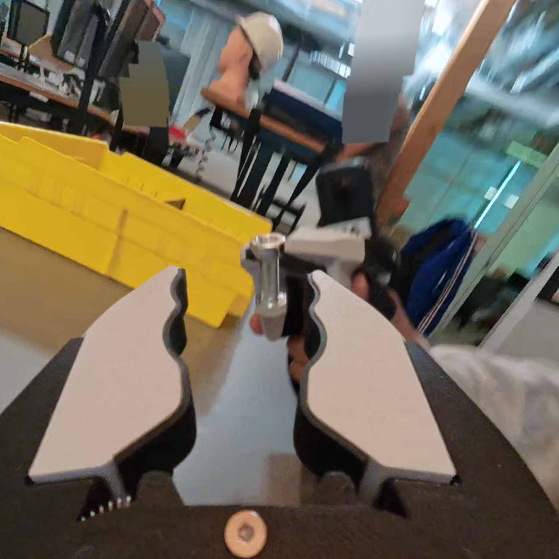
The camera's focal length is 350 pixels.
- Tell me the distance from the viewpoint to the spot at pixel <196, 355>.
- 309 millimetres.
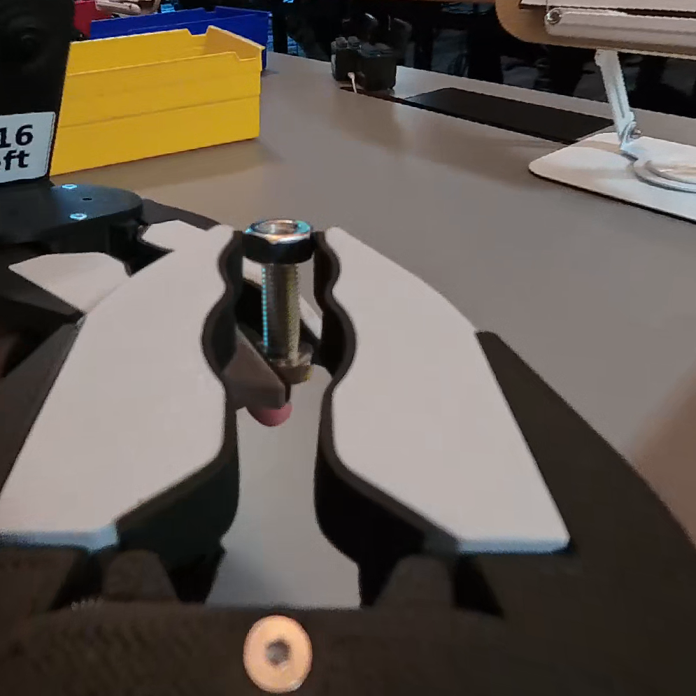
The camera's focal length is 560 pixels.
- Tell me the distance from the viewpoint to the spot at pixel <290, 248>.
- 134 millimetres.
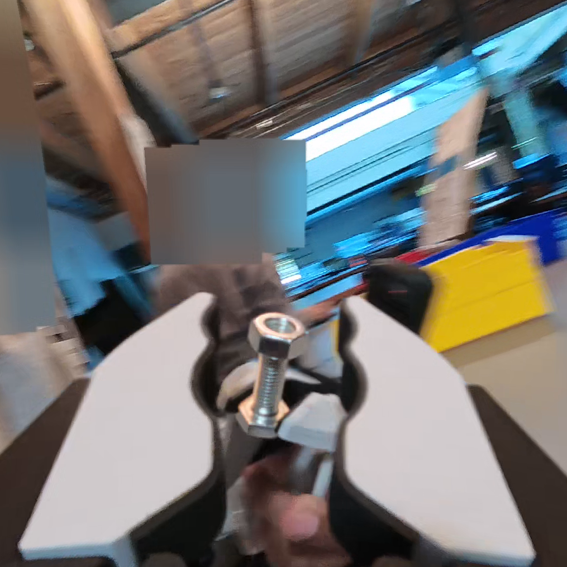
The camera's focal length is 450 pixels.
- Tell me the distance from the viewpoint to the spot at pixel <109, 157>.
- 2152 millimetres.
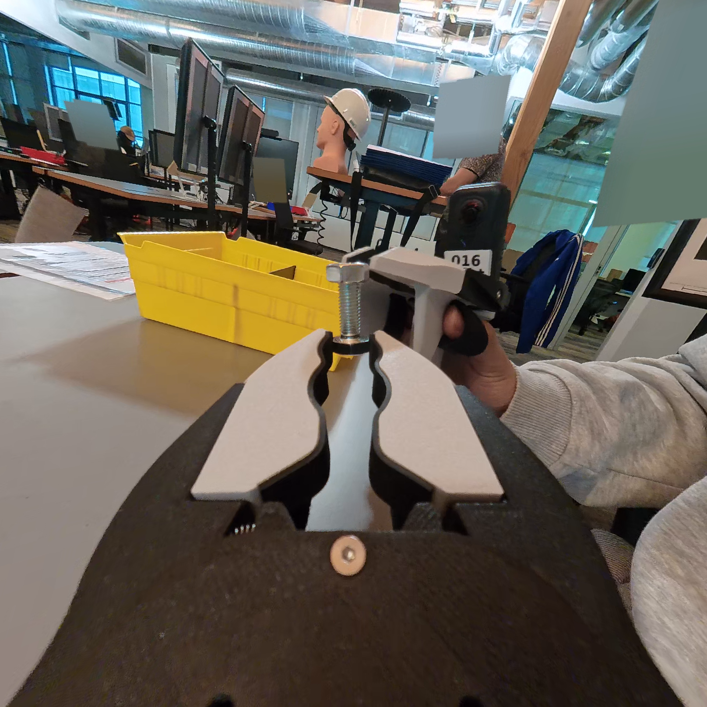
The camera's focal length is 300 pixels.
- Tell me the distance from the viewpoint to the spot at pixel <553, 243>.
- 1905 millimetres.
